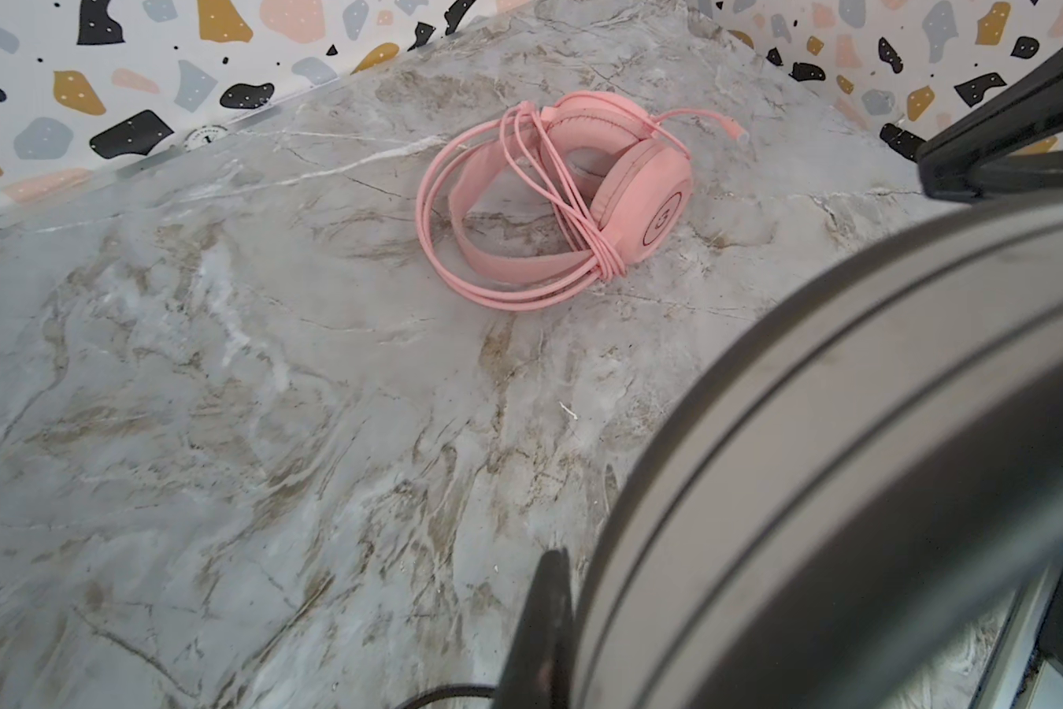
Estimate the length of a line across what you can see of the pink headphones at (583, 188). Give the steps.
Physical size ≈ 15.9 cm
Endpoints: (543, 108), (625, 272)
Size in pixels = sqrt((625 - 543)^2 + (272 - 108)^2) = 183 px
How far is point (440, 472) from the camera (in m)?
0.37
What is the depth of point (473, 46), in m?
0.61
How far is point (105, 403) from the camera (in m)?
0.36
